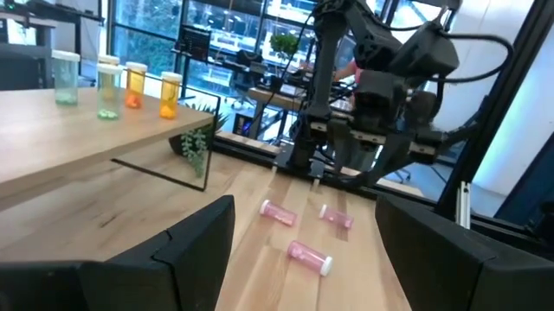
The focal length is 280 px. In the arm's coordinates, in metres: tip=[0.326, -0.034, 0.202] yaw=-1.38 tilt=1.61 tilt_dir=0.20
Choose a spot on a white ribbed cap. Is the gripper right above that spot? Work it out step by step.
White ribbed cap: pixel (64, 55)
Where the gripper would land: below the image
Offset right in the image: about -0.273 m
Offset up in the image: about 0.246 m
Image right, in the arm's axes = (cos(yaw), sin(yaw)) = (cos(-1.38), sin(-1.38)) = (0.190, -0.982)
Image up, in the arm's axes = (-sin(yaw), cos(yaw)) = (0.982, 0.190)
Move = offset right * image right + offset up * image up = -0.273 * (0.190, -0.982) + 0.246 * (0.982, 0.190) = (0.190, 0.315) m
Target = tip + move = (0.326, -0.034) + (0.190, 0.315) = (0.516, 0.281) m
Distance to move = sqrt(0.190^2 + 0.315^2) = 0.368 m
Lined up (within 0.02 m)? 0.368 >= 0.02, so no
